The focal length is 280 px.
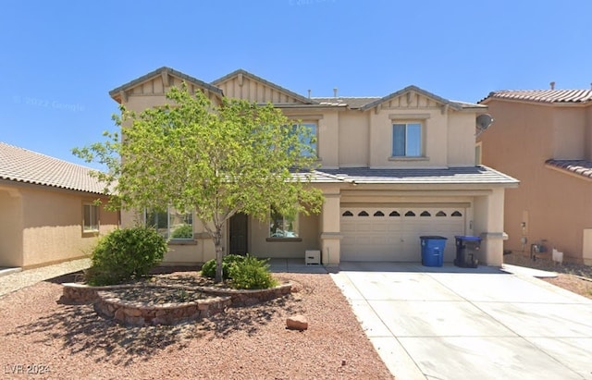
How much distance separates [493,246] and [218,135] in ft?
33.9

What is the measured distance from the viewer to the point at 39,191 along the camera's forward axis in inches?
405

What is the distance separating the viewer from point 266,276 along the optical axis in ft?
21.7

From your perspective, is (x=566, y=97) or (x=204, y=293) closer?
(x=204, y=293)

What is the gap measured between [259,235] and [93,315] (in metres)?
6.46

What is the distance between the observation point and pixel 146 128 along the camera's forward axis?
6133 millimetres

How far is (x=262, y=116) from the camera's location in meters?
6.96

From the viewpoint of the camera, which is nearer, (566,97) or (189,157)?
(189,157)

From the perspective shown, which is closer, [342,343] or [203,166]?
[342,343]

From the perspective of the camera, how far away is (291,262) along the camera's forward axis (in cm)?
1076

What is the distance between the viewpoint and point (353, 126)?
12.0 metres

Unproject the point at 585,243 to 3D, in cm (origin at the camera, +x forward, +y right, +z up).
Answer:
(1102, 1120, -208)

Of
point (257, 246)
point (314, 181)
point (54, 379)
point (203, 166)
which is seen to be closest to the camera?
point (54, 379)

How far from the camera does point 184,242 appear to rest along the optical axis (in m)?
9.86

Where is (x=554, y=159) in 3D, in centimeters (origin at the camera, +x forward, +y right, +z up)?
(1248, 1135, 134)

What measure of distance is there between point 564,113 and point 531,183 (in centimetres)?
328

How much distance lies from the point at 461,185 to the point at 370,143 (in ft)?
12.2

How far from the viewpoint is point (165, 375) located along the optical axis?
385 centimetres

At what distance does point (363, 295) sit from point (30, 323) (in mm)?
6984

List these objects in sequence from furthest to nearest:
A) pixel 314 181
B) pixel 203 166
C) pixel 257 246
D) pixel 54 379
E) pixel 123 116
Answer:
pixel 257 246
pixel 314 181
pixel 123 116
pixel 203 166
pixel 54 379

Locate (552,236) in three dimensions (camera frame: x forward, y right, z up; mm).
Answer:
(12266, 11072, -1995)

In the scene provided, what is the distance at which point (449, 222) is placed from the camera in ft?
36.7

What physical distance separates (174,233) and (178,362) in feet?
21.3
